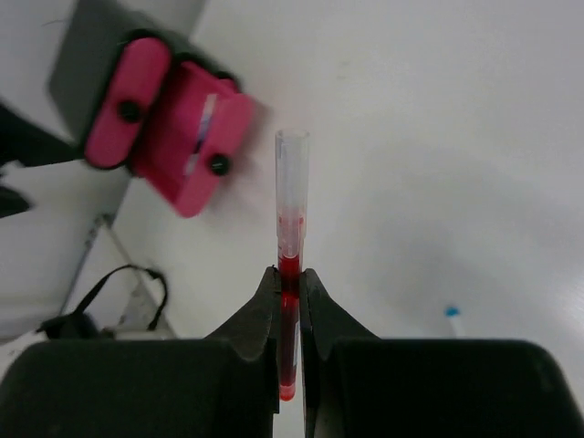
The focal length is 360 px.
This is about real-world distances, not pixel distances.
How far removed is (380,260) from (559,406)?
364mm

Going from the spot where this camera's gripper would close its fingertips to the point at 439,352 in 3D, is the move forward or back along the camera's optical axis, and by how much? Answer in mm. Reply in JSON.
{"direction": "back", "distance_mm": 115}

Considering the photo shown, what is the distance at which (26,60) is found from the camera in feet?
1.909

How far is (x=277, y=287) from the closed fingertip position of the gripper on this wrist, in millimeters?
26

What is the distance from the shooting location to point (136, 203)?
70.5cm

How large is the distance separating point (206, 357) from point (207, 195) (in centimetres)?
45.9

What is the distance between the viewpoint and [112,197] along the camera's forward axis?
0.814 metres

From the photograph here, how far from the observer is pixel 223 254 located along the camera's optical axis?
0.540 m

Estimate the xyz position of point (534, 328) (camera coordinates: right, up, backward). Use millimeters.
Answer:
(198, -88, -298)

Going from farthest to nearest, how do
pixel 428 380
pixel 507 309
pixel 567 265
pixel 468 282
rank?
pixel 468 282
pixel 507 309
pixel 567 265
pixel 428 380

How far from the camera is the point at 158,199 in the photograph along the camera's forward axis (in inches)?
25.94

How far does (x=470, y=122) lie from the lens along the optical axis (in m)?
0.346

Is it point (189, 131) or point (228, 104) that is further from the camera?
point (189, 131)

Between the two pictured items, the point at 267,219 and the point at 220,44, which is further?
the point at 220,44

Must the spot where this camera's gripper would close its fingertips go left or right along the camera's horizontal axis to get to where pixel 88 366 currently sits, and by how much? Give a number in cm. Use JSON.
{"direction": "left", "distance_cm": 1.6}

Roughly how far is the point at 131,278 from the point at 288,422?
1.336 ft

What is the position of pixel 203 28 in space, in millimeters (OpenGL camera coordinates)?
(-168, 343, -626)

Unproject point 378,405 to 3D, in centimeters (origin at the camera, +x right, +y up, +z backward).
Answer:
(0.8, -1.8, -3.5)

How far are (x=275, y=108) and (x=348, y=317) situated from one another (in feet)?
1.483

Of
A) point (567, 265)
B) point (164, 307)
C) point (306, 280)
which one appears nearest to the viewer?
point (306, 280)

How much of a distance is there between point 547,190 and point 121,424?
35.8cm

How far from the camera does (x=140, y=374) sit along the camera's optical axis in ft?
0.105

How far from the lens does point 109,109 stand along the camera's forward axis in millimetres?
439

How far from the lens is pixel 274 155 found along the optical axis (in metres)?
0.496

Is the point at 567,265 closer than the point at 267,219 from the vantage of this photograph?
Yes

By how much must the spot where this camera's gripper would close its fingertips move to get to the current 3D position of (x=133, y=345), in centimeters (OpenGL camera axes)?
(-1.3, 1.0, 11.4)

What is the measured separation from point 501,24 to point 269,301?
37.4 cm
